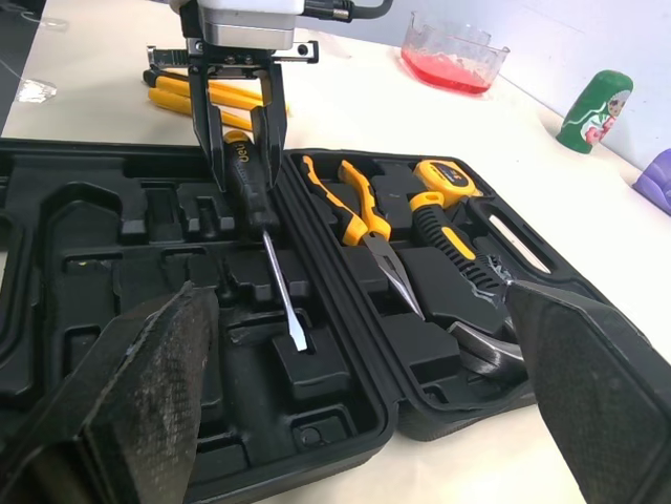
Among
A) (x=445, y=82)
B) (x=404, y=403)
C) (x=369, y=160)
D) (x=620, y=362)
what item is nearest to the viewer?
(x=620, y=362)

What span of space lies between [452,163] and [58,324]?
326mm

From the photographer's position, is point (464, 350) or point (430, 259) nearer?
point (464, 350)

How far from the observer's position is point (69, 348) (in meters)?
0.182

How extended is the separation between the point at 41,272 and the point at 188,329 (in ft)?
0.522

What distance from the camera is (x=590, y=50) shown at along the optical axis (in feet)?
2.239

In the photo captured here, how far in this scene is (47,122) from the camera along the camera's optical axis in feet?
1.045

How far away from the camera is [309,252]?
241 mm

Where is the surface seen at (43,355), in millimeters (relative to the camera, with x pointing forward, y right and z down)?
(172, -123, 44)

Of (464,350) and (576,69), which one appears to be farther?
(576,69)

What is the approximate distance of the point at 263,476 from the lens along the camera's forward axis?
14.3cm

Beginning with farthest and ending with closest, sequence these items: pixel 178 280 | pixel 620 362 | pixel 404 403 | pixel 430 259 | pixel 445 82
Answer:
1. pixel 445 82
2. pixel 430 259
3. pixel 178 280
4. pixel 404 403
5. pixel 620 362

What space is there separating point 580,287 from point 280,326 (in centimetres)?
21.6

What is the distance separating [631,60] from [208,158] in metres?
0.694

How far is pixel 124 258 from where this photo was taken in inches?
8.95

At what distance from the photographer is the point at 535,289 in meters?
0.087

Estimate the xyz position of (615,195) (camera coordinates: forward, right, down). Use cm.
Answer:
(52.2, 36.0, -7.2)

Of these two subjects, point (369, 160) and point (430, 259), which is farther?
point (369, 160)

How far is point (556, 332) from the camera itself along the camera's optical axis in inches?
3.03

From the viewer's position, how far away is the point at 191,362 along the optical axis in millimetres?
80

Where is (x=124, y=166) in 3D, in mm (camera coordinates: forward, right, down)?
(268, -138, -56)

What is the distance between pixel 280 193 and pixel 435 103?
1.368ft

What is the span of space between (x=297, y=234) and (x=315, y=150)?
0.333 ft
